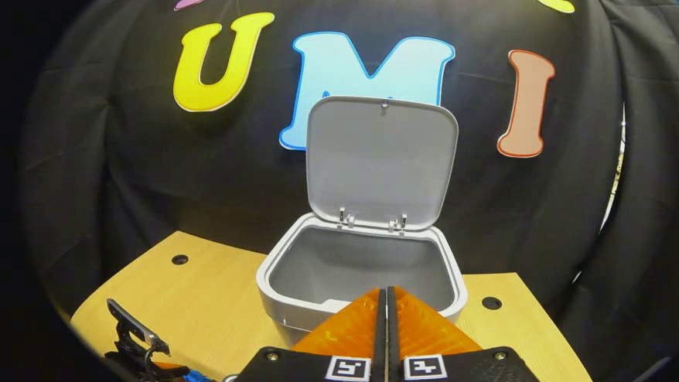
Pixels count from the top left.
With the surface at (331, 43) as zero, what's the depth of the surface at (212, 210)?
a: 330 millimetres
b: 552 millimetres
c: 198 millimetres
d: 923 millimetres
c
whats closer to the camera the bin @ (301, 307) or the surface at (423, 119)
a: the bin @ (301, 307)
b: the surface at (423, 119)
a
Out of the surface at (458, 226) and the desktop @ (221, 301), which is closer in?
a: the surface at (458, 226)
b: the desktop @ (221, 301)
b
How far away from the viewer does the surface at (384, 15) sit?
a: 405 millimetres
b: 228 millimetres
a
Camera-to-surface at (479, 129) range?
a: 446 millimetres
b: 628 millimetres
a
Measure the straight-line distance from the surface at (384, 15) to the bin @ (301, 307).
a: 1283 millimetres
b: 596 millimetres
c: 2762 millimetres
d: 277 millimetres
b
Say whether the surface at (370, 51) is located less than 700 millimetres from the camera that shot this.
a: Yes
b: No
a
